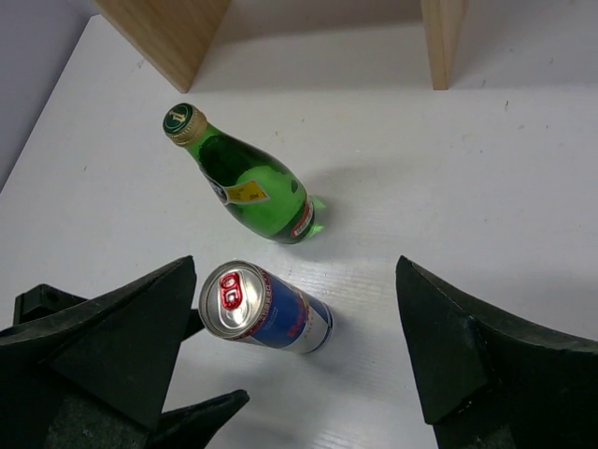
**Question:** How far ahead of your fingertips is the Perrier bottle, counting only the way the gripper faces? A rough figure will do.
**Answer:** Around 13cm.

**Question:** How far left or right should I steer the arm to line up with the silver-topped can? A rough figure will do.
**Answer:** 3cm to the left.

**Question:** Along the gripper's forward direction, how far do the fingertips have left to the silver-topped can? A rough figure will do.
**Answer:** Around 3cm.

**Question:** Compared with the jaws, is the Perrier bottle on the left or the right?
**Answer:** Left.

